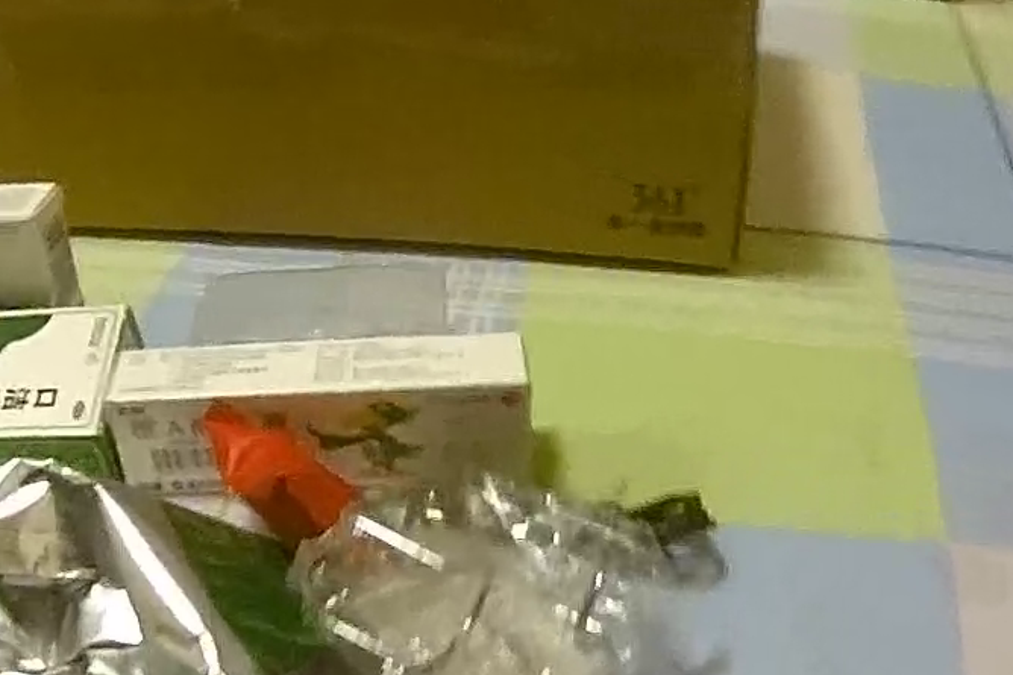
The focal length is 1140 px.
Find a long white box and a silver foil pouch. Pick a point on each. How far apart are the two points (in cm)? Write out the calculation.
Long white box: pixel (319, 407), depth ~ 33.6 cm
Silver foil pouch: pixel (20, 604), depth ~ 28.0 cm
Offset in the image plane ~ 9.1 cm
Depth offset = 33.6 - 28.0 = 5.6 cm
Straight-line distance = sqrt(offset in the image plane**2 + depth offset**2) = sqrt(9.1**2 + 5.6**2) = 10.7 cm
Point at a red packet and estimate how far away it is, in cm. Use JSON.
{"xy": [278, 475], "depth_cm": 29.4}
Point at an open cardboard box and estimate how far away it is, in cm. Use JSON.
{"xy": [354, 96], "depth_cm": 41.2}
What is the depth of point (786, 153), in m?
0.50
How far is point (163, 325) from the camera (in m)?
0.43
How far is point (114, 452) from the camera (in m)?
0.35
